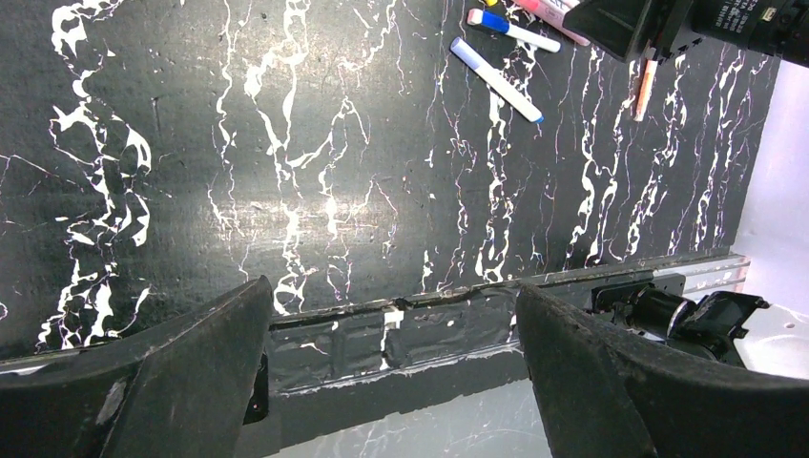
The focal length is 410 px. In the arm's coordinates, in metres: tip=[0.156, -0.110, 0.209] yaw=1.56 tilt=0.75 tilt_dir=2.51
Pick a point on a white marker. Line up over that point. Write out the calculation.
White marker: at (462, 50)
Going straight down, the gripper lands at: (273, 194)
Offset right in the picture ≈ 0.166 m
Offset up in the picture ≈ 0.112 m
Picture right, in the arm's axes = (cos(yaw), sin(yaw)) = (cos(1.56), sin(1.56)) = (0.011, 1.000)
Picture up, in the arm's axes = (-sin(yaw), cos(yaw)) = (-1.000, 0.011)
Move = offset right × picture right + offset up × picture up = 0.166 × (0.011, 1.000) + 0.112 × (-1.000, 0.011) = (-0.110, 0.167) m
Target = tip + move = (0.156, -0.110) + (-0.110, 0.167) = (0.046, 0.057) m
Distance to move = √((-0.110)² + 0.167²) = 0.200 m
Already lined up (within 0.02 m)? 0.200 ≥ 0.02, so no
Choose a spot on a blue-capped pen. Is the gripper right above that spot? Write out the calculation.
Blue-capped pen: at (487, 21)
Going straight down, the gripper lands at: (273, 194)
Offset right in the picture ≈ 0.187 m
Offset up in the picture ≈ 0.135 m
Picture right, in the arm's axes = (cos(yaw), sin(yaw)) = (cos(1.56), sin(1.56)) = (0.011, 1.000)
Picture up, in the arm's axes = (-sin(yaw), cos(yaw)) = (-1.000, 0.011)
Move = offset right × picture right + offset up × picture up = 0.187 × (0.011, 1.000) + 0.135 × (-1.000, 0.011) = (-0.133, 0.188) m
Target = tip + move = (0.156, -0.110) + (-0.133, 0.188) = (0.023, 0.078) m
Distance to move = √((-0.133)² + 0.188²) = 0.230 m
Lined up (within 0.02 m)? 0.230 ≥ 0.02, so no
